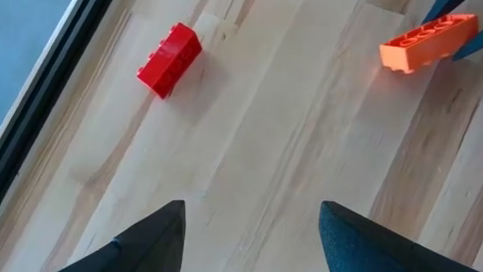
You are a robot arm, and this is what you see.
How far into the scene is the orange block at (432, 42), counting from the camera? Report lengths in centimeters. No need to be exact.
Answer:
Roughly 25 cm.
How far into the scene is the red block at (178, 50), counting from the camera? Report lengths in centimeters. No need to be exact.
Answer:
Roughly 28 cm.
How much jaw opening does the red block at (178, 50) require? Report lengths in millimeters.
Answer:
32 mm, roughly.
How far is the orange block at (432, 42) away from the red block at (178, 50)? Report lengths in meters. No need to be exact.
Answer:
Somewhere around 0.21 m.
